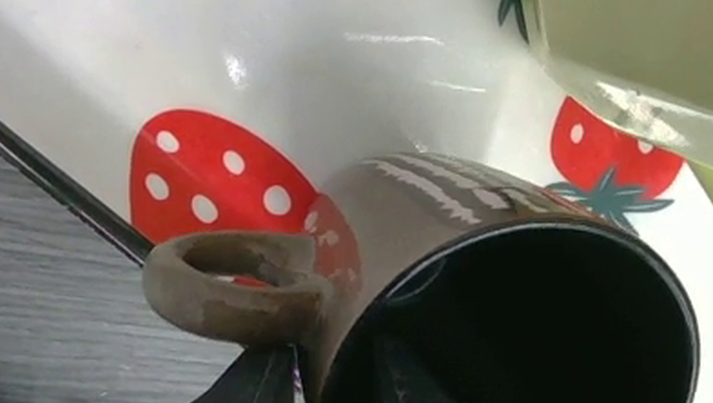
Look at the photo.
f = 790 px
Tell me how far into the scene the spot at pixel x=138, y=164 sits, measured from the camera. [cm] Round it. -> 18 centimeters
From where the camera stands, is the spot at pixel x=107, y=11 or the spot at pixel x=712, y=325 closer? -> the spot at pixel x=107, y=11
Tell me the distance from the viewpoint to the spot at pixel x=572, y=338. [cm] Round it. -> 17 centimeters
Estimate the distance between the camera and the spot at pixel x=550, y=371. [cm] Round it. -> 17 centimeters
How far off is the spot at pixel x=445, y=4 from whoever took this picture, in cm? Round it. -> 20 centimeters
